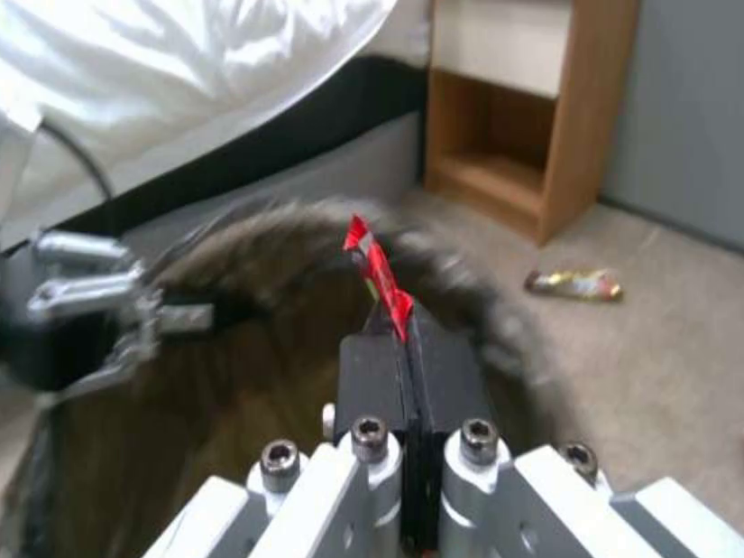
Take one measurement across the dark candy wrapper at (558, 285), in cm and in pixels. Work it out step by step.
Physical span: about 20.0 cm
Opposite edges: (524, 285), (620, 285)
Apparent span = 620 - 524 = 96 px
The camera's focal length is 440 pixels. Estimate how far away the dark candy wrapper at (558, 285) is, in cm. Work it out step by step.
Distance = focal length * physical span / apparent span = 440 * 20.0 / 96 = 91.7 cm
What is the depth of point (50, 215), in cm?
72.1
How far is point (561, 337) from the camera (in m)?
0.892
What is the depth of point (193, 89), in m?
0.776
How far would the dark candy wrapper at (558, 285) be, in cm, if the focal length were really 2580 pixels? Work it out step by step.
Distance = focal length * physical span / apparent span = 2580 * 20.0 / 96 = 537.5 cm
